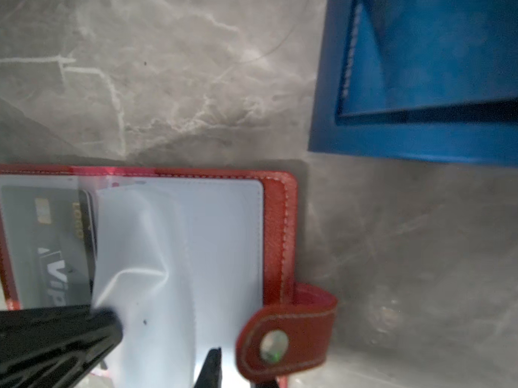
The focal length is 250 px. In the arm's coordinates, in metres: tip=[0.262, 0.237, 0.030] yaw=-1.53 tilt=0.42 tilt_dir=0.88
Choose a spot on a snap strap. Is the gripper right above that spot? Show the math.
Snap strap: pixel (285, 334)
Going straight down, the gripper lands at: (242, 335)
Gap right in the picture ≈ 0.020 m
Gap up in the picture ≈ 0.019 m
Picture right, in the arm's axes = (cos(yaw), sin(yaw)) = (cos(-1.53), sin(-1.53)) = (0.041, -0.999)
Picture up, in the arm's axes = (-sin(yaw), cos(yaw)) = (0.999, 0.041)
Move = gap right · picture right + gap up · picture up = 0.020 · (0.041, -0.999) + 0.019 · (0.999, 0.041) = (0.020, -0.019) m
Goal = tip + move = (0.262, 0.237) + (0.020, -0.019) = (0.282, 0.218) m
Distance to move = √(0.020² + (-0.019)²) = 0.028 m
Lined up (within 0.02 m)? 0.028 ≥ 0.02, so no
